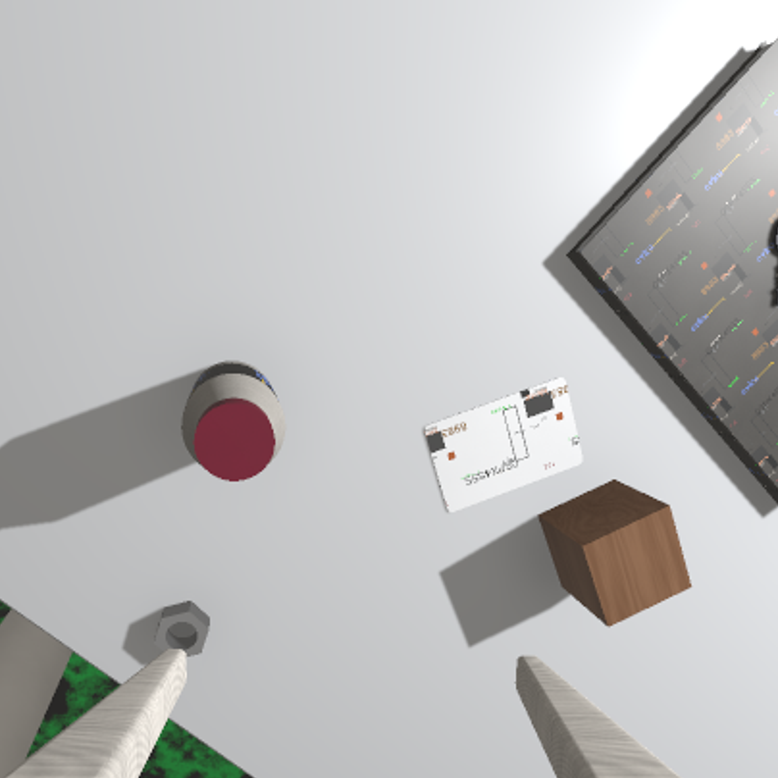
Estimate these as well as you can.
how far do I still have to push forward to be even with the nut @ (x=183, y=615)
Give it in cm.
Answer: roughly 17.7 cm
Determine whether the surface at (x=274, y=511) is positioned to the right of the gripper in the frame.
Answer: nope
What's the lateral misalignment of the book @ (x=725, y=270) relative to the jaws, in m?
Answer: right 0.203 m
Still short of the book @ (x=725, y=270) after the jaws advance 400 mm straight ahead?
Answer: nope
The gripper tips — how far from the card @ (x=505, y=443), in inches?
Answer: roughly 9.3 in
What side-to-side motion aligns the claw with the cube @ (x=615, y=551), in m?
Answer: right 0.137 m
